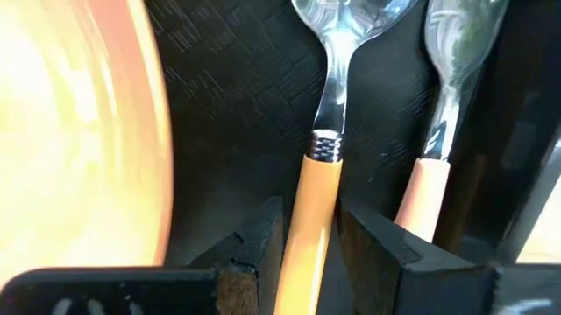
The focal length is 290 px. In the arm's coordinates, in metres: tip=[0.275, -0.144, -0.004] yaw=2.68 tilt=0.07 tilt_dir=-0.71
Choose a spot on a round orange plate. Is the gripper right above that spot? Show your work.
Round orange plate: pixel (71, 131)
Where the gripper would land: (313, 207)
Offset right in the image ≈ -0.086 m
Offset up in the image ≈ 0.029 m
Image right, in the arm's axes = (cos(yaw), sin(yaw)) = (cos(2.68), sin(2.68)) = (-0.895, 0.445)
Image up, in the arm's axes = (-sin(yaw), cos(yaw)) = (-0.445, -0.895)
Move = offset right × image right + offset up × image up = -0.086 × (-0.895, 0.445) + 0.029 × (-0.445, -0.895) = (0.064, -0.064) m
Goal = tip + move = (0.275, -0.144) + (0.064, -0.064) = (0.339, -0.208) m
Length of the move = √(0.064² + (-0.064)²) = 0.091 m
Lined up (within 0.02 m)? 0.091 ≥ 0.02, so no
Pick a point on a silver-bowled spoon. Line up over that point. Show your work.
Silver-bowled spoon: pixel (317, 189)
Where the gripper would land: (313, 207)
Offset right in the image ≈ 0.001 m
Offset up in the image ≈ 0.012 m
Image right, in the arm's axes = (cos(yaw), sin(yaw)) = (cos(2.68), sin(2.68)) = (-0.895, 0.445)
Image up, in the arm's axes = (-sin(yaw), cos(yaw)) = (-0.445, -0.895)
Move = offset right × image right + offset up × image up = 0.001 × (-0.895, 0.445) + 0.012 × (-0.445, -0.895) = (-0.006, -0.010) m
Goal = tip + move = (0.275, -0.144) + (-0.006, -0.010) = (0.269, -0.154) m
Length of the move = √((-0.006)² + (-0.010)²) = 0.012 m
Lined up before the move (within 0.02 m)? 0.012 < 0.02, so yes
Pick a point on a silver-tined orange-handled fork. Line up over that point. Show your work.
Silver-tined orange-handled fork: pixel (424, 197)
Where the gripper would land: (313, 207)
Offset right in the image ≈ 0.037 m
Offset up in the image ≈ 0.009 m
Image right, in the arm's axes = (cos(yaw), sin(yaw)) = (cos(2.68), sin(2.68)) = (-0.895, 0.445)
Image up, in the arm's axes = (-sin(yaw), cos(yaw)) = (-0.445, -0.895)
Move = offset right × image right + offset up × image up = 0.037 × (-0.895, 0.445) + 0.009 × (-0.445, -0.895) = (-0.037, 0.008) m
Goal = tip + move = (0.275, -0.144) + (-0.037, 0.008) = (0.238, -0.136) m
Length of the move = √((-0.037)² + 0.008²) = 0.038 m
Lined up before the move (within 0.02 m)? 0.038 ≥ 0.02, so no
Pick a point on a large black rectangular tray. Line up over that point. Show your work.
Large black rectangular tray: pixel (227, 104)
Where the gripper would land: (313, 207)
Offset right in the image ≈ -0.031 m
Offset up in the image ≈ 0.038 m
Image right, in the arm's axes = (cos(yaw), sin(yaw)) = (cos(2.68), sin(2.68)) = (-0.895, 0.445)
Image up, in the arm's axes = (-sin(yaw), cos(yaw)) = (-0.445, -0.895)
Move = offset right × image right + offset up × image up = -0.031 × (-0.895, 0.445) + 0.038 × (-0.445, -0.895) = (0.011, -0.048) m
Goal = tip + move = (0.275, -0.144) + (0.011, -0.048) = (0.286, -0.192) m
Length of the move = √(0.011² + (-0.048)²) = 0.049 m
Lined up before the move (within 0.02 m)? 0.049 ≥ 0.02, so no
